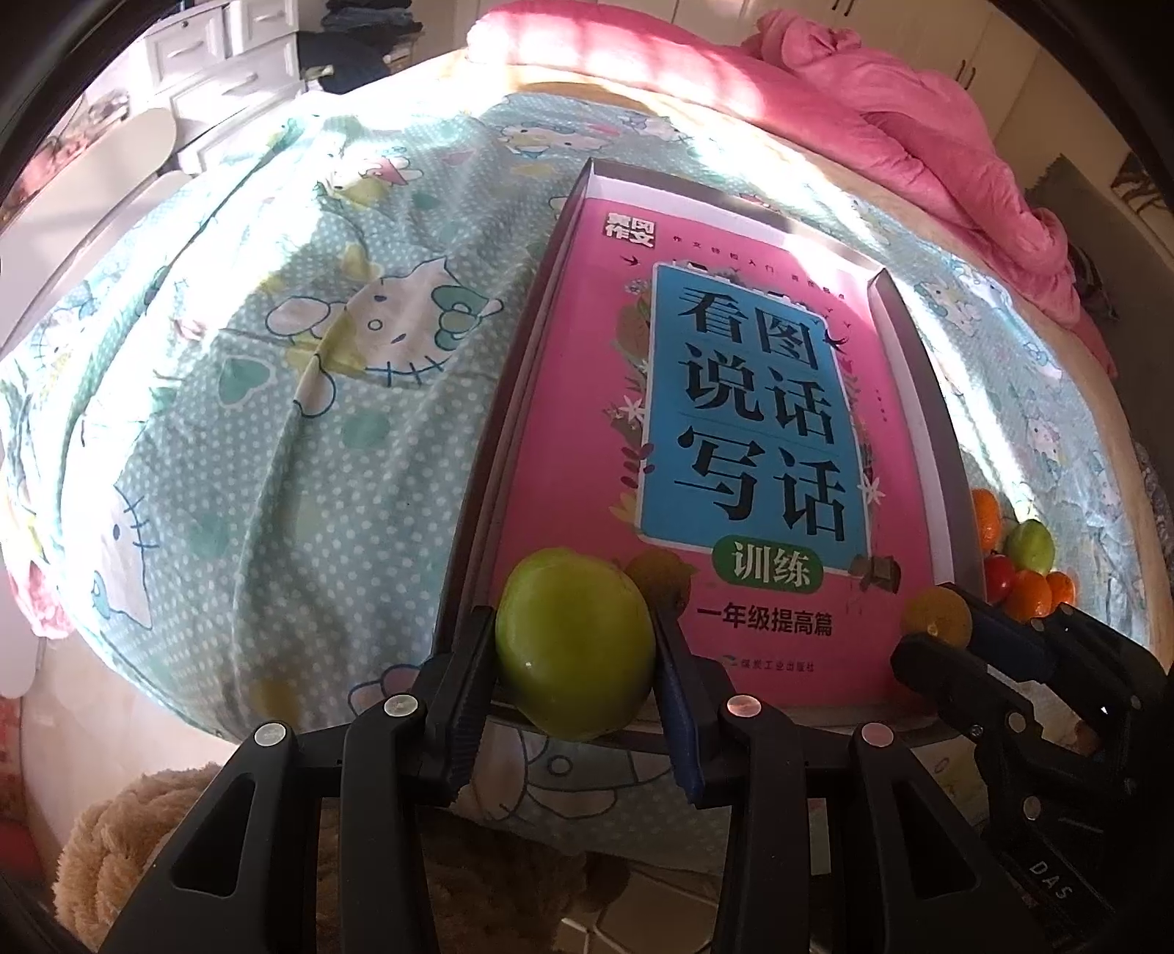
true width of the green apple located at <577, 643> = 37 mm
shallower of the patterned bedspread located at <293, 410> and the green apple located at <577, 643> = The green apple
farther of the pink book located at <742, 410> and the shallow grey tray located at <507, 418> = The pink book
